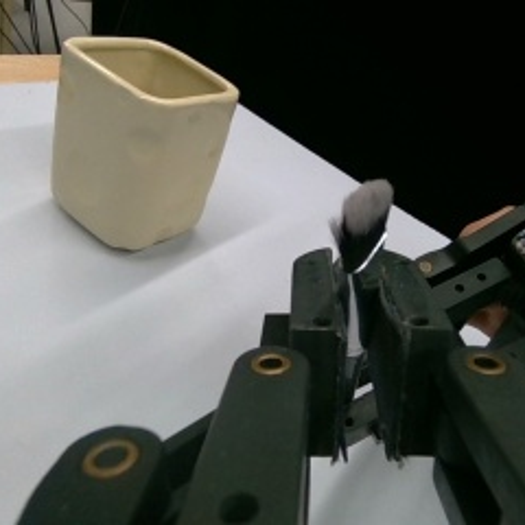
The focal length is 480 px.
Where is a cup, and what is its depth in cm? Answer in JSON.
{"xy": [145, 103], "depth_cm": 23.9}
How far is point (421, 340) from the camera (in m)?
0.079
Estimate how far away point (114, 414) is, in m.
0.221
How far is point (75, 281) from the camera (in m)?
0.273
